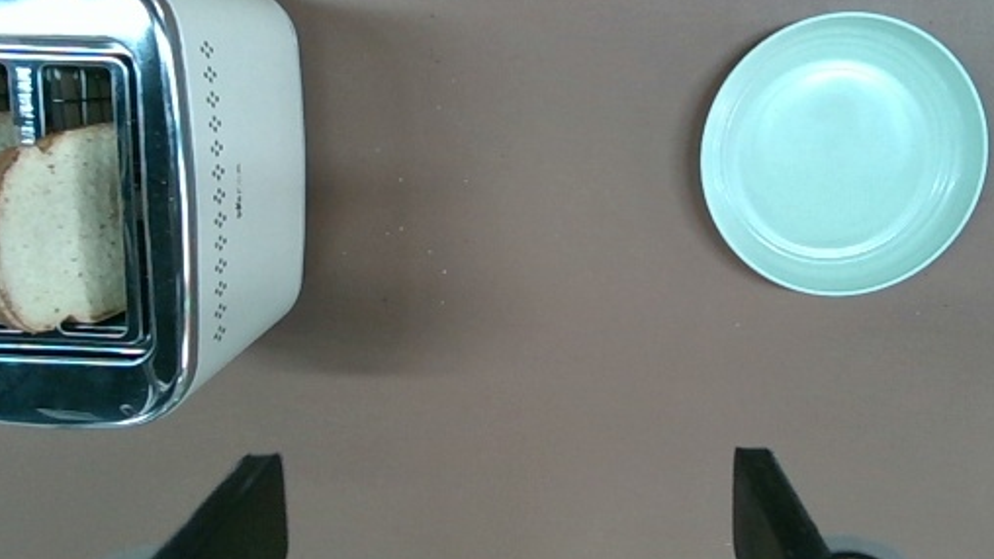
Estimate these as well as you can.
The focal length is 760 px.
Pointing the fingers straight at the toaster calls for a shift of 0.232 m to the left and 0.114 m up.
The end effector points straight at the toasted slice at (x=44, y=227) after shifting 0.239 m to the left and 0.023 m up.
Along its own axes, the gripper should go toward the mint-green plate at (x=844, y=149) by 0.211 m to the right and 0.052 m up.
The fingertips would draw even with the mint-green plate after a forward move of 0.381 m.
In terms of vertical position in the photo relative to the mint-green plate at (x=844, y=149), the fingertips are further down.
